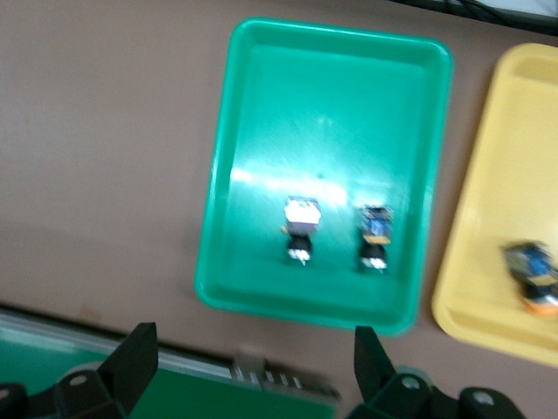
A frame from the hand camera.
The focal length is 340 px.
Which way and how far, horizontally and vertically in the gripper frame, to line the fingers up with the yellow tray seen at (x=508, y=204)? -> right: 28 cm, up: 4 cm
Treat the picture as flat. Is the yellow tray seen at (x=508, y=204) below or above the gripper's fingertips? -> above
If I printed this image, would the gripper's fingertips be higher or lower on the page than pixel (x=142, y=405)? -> higher
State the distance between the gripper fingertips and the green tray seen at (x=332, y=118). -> around 30 cm
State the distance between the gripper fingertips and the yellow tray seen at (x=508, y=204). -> around 37 cm
